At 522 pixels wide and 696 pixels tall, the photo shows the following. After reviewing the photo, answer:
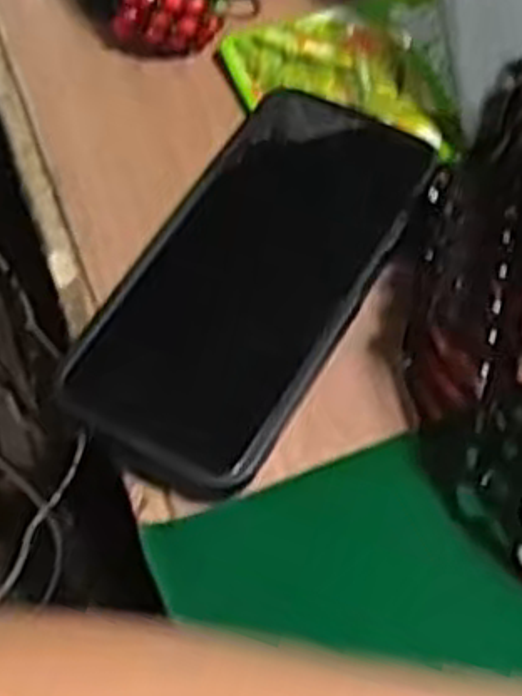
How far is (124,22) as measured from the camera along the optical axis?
0.49 m

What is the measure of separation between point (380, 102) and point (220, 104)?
0.07 metres

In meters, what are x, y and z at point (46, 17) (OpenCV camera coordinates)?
(-0.097, -0.149, 0.515)

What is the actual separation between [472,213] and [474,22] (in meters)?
0.08

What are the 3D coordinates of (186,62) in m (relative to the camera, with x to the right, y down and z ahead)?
(-0.033, -0.125, 0.502)

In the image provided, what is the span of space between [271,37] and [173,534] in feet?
0.75

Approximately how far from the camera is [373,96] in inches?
18.85

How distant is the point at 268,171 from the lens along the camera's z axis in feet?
1.46

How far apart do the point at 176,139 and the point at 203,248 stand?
0.239 feet

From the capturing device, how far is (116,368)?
408 mm

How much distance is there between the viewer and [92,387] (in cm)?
40.3

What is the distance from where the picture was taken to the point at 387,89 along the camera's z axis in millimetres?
481

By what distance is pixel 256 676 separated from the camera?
9.86 inches

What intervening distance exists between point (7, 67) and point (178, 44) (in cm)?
7.7

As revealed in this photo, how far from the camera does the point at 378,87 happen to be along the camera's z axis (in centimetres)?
48.1

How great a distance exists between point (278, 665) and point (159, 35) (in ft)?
1.03

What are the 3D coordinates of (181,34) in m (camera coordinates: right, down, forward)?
(-0.034, -0.133, 0.487)

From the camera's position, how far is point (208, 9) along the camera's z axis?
0.48 meters
